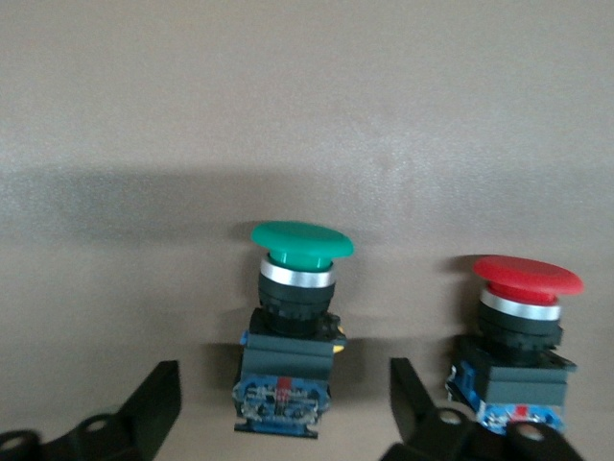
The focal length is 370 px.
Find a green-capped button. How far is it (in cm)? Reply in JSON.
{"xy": [303, 247], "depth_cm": 13.3}
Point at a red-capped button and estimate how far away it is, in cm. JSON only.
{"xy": [523, 280], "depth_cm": 13.9}
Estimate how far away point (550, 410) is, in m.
0.144
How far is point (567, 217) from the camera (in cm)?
16.4
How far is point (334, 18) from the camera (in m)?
0.147
